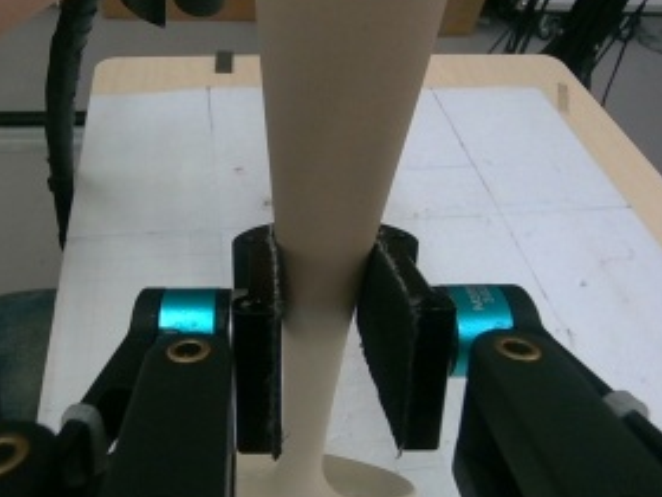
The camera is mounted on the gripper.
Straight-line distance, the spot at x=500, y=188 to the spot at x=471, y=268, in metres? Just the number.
0.112
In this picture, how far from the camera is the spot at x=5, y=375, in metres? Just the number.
0.399
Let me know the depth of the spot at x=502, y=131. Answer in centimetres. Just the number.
56.9
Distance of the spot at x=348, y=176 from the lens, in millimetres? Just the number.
78
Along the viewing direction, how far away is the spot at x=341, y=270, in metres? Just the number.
0.092
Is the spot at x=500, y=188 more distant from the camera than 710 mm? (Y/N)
N
